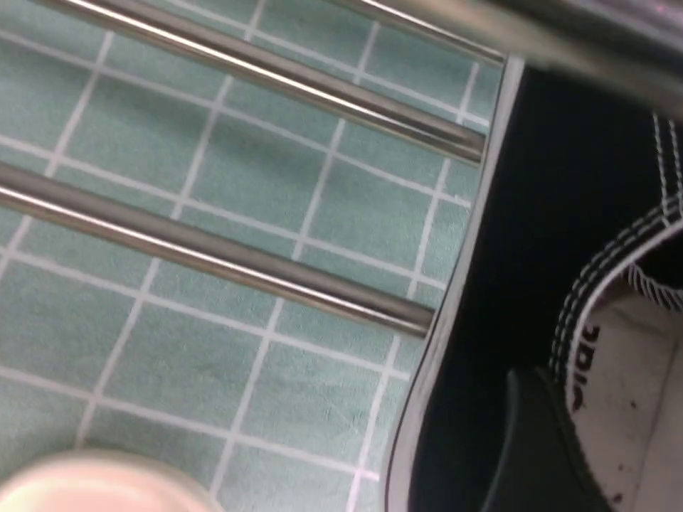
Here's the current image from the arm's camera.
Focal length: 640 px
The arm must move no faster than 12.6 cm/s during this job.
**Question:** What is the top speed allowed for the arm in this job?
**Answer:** The arm's top allowed speed is 12.6 cm/s.

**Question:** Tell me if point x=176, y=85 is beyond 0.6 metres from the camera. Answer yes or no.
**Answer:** No.

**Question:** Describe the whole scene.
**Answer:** A black shoe with white stitching and a pale sole edge is on the right, next to shiny metal bars that run diagonally across the view. Behind the bars is a green tiled surface with pale grout lines. A blurry, pale rounded shape shows at the bottom left.

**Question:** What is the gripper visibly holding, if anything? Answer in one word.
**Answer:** Nothing

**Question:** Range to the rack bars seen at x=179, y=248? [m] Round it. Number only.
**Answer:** 0.24

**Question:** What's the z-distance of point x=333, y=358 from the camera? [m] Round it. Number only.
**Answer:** 0.25

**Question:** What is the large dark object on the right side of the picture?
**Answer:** It is a black shoe with white stitching.

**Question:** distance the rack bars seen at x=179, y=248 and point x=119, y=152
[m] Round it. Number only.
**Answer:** 0.05

